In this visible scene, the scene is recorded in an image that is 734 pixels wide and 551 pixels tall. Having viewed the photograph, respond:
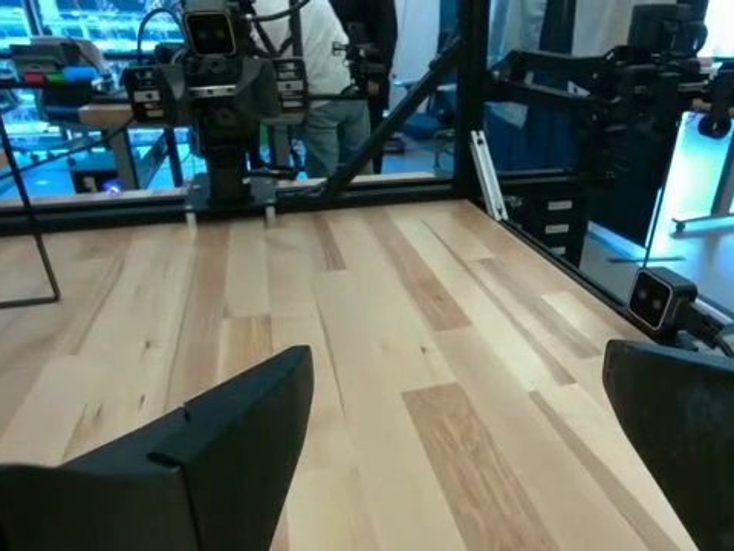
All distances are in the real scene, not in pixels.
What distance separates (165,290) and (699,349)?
511mm

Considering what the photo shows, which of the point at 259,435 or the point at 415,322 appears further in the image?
the point at 415,322

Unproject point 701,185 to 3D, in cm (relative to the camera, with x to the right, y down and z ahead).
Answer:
(240.6, -64.7, 334.9)

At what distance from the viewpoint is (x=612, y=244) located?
295.1 centimetres

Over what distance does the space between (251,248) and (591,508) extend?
486 mm

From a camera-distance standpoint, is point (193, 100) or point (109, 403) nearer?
point (109, 403)

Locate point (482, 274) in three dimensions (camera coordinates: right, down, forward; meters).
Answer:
(0.130, -0.001, 0.546)

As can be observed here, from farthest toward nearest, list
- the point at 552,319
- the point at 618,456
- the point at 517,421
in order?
the point at 552,319, the point at 517,421, the point at 618,456

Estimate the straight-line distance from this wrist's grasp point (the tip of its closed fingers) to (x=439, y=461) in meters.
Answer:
0.223

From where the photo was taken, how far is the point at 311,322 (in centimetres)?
47.0

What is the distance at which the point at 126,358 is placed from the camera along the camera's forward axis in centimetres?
42.4

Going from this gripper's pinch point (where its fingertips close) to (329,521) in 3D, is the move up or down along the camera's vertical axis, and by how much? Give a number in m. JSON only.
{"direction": "down", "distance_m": 0.115}

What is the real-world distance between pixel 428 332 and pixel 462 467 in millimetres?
158

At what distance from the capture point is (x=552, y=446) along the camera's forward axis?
12.35 inches

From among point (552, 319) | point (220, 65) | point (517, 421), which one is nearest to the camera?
point (517, 421)

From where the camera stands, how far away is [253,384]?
0.281 feet

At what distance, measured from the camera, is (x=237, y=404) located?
3.07 inches

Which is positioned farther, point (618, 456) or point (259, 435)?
point (618, 456)

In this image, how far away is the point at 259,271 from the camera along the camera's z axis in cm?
57.3

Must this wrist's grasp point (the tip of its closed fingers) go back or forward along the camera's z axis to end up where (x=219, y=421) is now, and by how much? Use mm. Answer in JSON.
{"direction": "back", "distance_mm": 36}

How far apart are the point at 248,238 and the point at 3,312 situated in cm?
26.9

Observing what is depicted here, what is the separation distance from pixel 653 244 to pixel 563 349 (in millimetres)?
2987

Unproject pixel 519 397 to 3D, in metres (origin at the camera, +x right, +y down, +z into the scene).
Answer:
(0.114, 0.091, 0.359)

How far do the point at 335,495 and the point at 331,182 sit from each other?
21.69 inches

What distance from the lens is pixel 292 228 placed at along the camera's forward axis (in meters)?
0.698

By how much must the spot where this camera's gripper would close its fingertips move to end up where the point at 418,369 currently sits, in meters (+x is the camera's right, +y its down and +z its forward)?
(0.022, 0.055, 0.287)

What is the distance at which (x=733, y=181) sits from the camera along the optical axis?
294.3 cm
